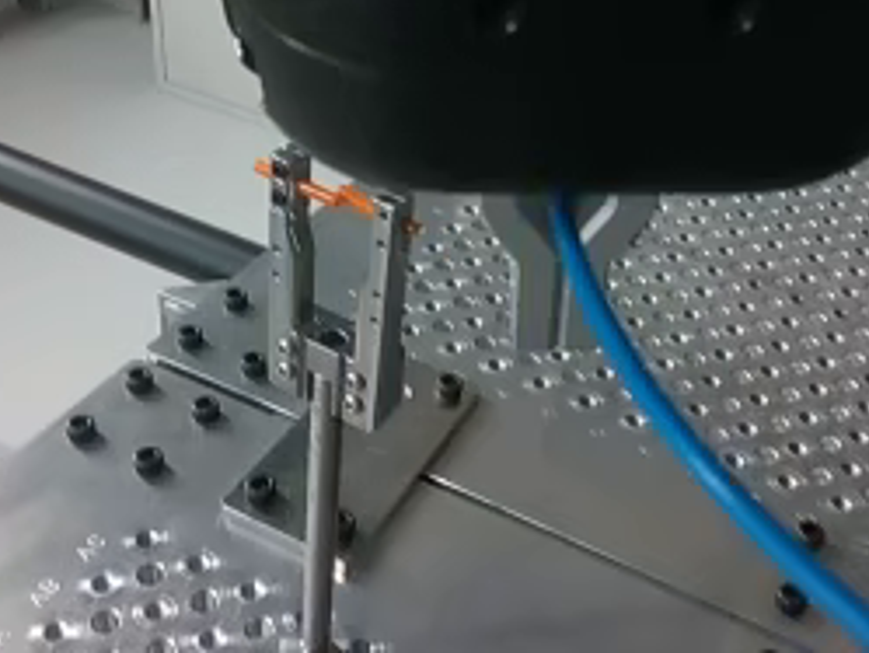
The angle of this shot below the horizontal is 39 deg.
